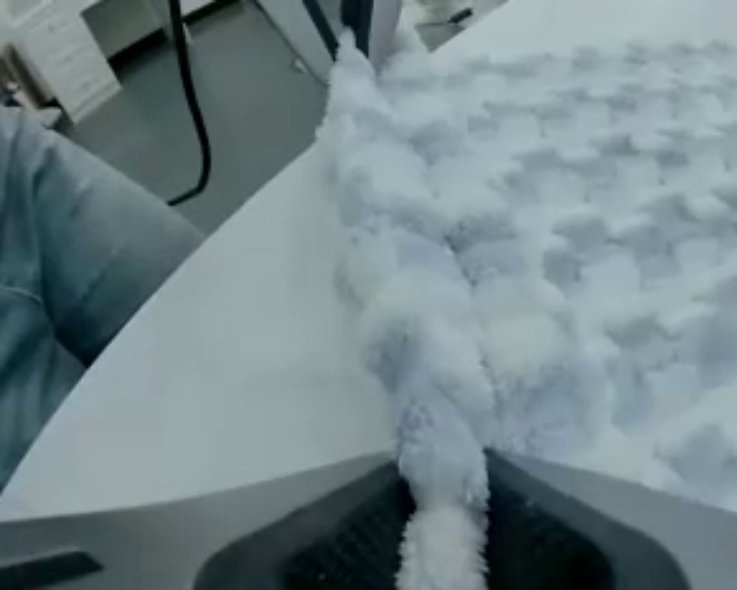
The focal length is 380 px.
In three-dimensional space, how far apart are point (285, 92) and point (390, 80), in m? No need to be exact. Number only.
2.03
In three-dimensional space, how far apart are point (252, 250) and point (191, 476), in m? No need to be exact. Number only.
0.12
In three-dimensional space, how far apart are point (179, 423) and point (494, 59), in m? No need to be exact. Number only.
0.33
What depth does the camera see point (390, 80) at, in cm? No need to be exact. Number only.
20
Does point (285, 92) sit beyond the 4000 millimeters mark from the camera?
No.
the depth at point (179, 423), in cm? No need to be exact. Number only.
18
